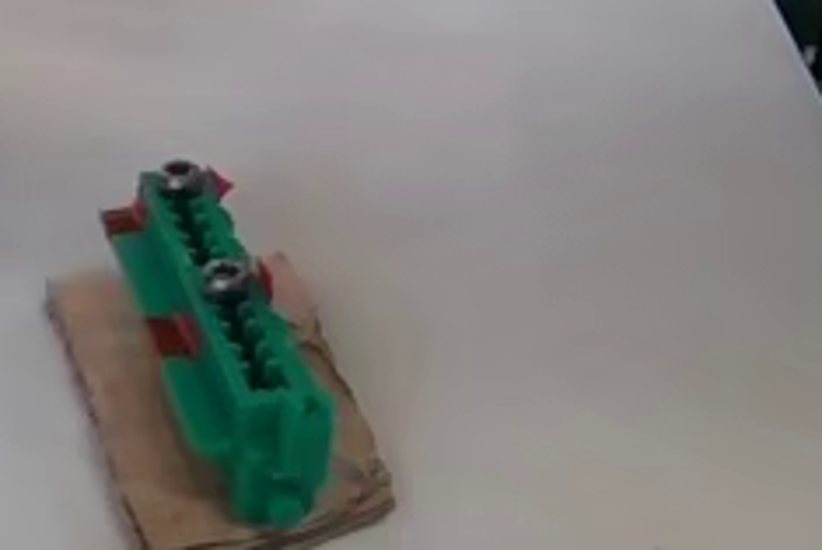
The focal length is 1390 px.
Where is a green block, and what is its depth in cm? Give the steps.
Pixel: (253, 411)
Opposite edges: (165, 375), (281, 318)
Span in pixels = √((281 − 165)² + (375 − 318)²) = 129 px
Actual span ≈ 1.3 cm
Distance = focal length × actual span ÷ span in pixels = 1390 × 1.3 ÷ 129 = 14.0 cm
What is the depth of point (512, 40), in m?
0.228
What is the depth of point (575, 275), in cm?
17.7
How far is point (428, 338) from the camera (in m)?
0.166
